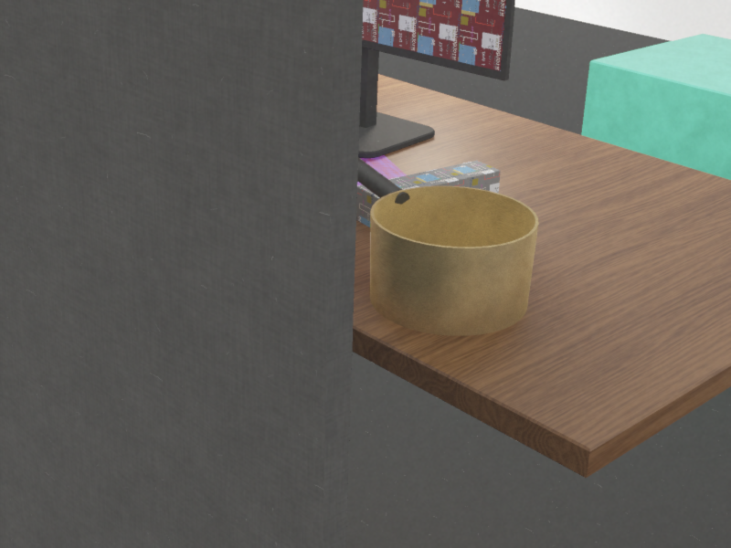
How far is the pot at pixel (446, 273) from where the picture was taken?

1.080 metres

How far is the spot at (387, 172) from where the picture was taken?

1.538 metres

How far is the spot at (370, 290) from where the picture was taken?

1.170 metres

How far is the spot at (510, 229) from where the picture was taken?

1.202 metres

